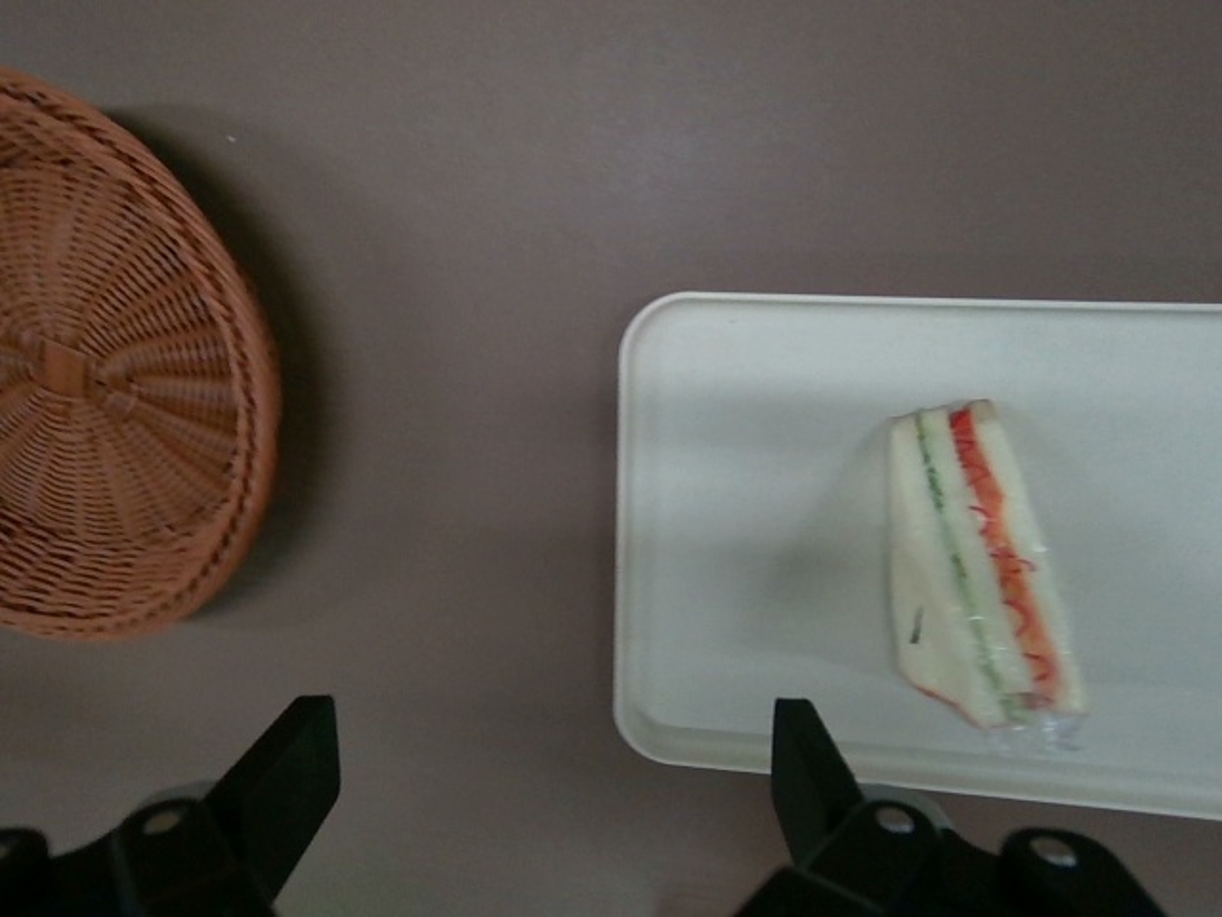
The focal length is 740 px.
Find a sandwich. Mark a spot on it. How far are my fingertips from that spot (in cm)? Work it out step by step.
Where the fingertips would meet: at (561, 705), depth ≈ 16.3 cm
Sandwich: at (980, 568), depth ≈ 31.5 cm
Ahead = object depth - fingertip depth = 31.5 - 16.3 = 15.2 cm
Right of the fingertips ≈ 16.8 cm
Down from the fingertips ≈ -1.0 cm
Straight-line distance = √(ahead² + right² + down²) = √(15.2² + 16.8² + (-1.0)²) = 22.7 cm
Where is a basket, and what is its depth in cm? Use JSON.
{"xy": [117, 461], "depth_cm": 42.1}
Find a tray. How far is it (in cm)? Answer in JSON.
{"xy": [766, 535], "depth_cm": 39.2}
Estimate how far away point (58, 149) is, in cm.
37.2
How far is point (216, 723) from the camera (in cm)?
48.1
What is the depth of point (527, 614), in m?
0.426
